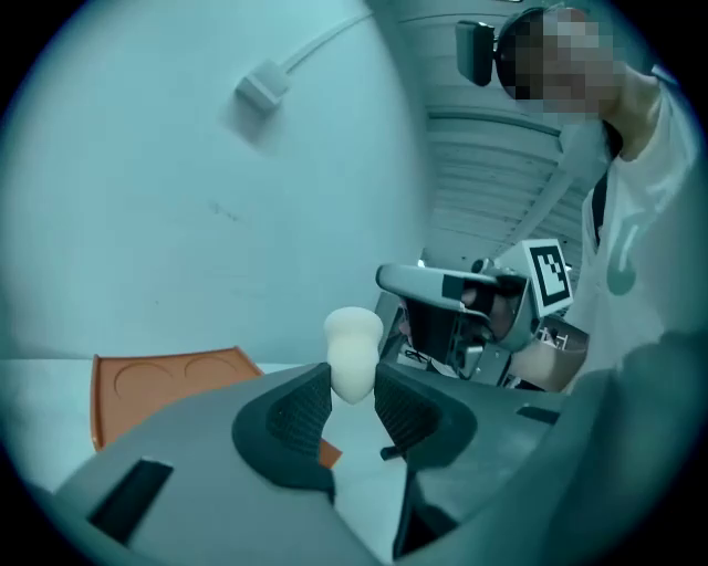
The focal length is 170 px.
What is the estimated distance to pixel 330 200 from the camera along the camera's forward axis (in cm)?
46.9

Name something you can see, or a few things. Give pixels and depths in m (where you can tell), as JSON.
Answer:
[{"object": "sponge", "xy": [352, 355], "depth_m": 0.105}, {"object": "orange box", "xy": [166, 387]}]

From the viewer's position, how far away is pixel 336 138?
0.396m

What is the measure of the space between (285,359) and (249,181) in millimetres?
513

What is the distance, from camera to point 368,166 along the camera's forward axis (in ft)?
1.858

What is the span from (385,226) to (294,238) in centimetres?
57.1

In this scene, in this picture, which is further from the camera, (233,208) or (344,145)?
(344,145)

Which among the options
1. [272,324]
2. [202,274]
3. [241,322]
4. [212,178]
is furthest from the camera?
[272,324]

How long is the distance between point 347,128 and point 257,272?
1.670 ft

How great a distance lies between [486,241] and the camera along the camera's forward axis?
7.888ft

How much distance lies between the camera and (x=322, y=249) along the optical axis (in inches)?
20.01

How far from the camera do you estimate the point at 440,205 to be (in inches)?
87.14

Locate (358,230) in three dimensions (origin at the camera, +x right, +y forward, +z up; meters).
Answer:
(0.023, 0.649, 0.215)

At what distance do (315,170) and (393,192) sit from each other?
550 mm

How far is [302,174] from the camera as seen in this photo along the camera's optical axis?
36.0 cm

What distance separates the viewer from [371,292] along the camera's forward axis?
93.3 centimetres

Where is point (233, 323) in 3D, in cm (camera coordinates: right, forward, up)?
(-27.1, 32.8, -9.0)

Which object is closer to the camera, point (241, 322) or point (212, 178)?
point (212, 178)
